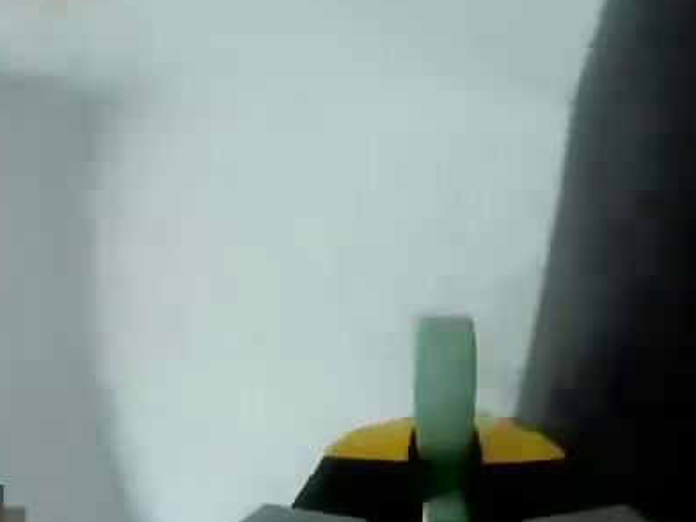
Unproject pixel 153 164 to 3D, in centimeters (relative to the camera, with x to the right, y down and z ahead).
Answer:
(-58.8, -26.8, 97.7)

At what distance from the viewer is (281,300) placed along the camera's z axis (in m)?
0.80

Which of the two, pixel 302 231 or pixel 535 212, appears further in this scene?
pixel 302 231

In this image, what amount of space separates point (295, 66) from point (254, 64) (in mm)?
108

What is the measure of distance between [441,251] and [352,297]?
0.644ft

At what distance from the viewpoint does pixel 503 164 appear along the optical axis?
60.4 cm

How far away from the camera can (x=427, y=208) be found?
0.67 meters

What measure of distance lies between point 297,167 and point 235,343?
432mm

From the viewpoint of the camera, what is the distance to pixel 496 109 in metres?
0.60

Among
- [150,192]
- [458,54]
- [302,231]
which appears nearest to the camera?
[458,54]

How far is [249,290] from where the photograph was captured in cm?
83.6

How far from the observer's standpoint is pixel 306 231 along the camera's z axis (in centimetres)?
76.8

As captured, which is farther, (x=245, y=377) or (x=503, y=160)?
(x=245, y=377)

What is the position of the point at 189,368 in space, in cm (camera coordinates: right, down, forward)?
(-45.3, 29.0, 94.8)

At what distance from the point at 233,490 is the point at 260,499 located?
10.1 centimetres

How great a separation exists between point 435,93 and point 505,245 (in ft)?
1.04

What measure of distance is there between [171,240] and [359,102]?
61.4 centimetres

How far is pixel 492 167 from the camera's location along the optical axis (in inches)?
24.10

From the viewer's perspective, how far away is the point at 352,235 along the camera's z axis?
727 millimetres

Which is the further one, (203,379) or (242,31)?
(203,379)

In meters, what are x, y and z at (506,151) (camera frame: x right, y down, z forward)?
(0.275, -0.195, 0.600)

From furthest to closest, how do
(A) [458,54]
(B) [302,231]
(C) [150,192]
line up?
(C) [150,192], (B) [302,231], (A) [458,54]

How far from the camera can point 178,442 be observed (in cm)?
101.7
